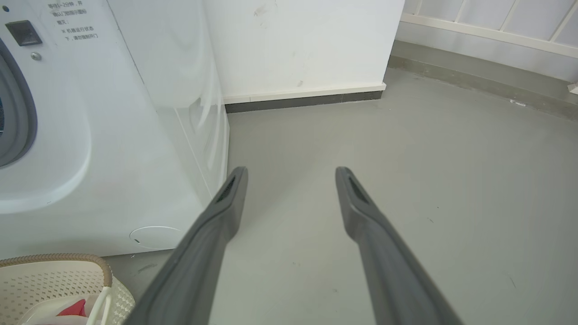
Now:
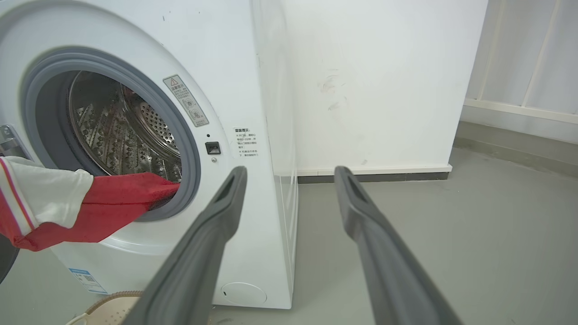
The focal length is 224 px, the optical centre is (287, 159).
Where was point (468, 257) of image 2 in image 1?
[396, 170]
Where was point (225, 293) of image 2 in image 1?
[137, 240]
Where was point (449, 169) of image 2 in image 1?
[383, 87]
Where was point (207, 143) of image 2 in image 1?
[9, 25]
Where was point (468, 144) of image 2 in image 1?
[402, 64]
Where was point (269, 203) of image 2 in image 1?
[148, 121]
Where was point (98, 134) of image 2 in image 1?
out of view
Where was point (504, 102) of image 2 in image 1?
[439, 18]
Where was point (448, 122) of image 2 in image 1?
[386, 32]
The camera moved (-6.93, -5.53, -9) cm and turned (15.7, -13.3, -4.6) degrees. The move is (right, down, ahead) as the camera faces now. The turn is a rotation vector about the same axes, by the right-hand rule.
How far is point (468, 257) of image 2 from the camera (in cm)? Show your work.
In image 1: (396, 170)
Lens distortion: too large to triangulate
Depth by eye ≈ 66.2 cm
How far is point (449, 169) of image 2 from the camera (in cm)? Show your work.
In image 1: (383, 87)
Lens distortion: small
Without the rotation = (383, 87) rotated by (-15.7, 13.3, 4.6) degrees = (450, 156)
Shift in y = 156 - 169 = -13 px
Pixels from centre = 156 - 159 = -3 px
Depth = (focal length * move down - pixels from centre * move ahead) / shift = (224 * (-5.53) - (-3) * (-9)) / (-13) = (-1238.72 - 27) / (-13) = -1265.72 / (-13) = 97.4 cm
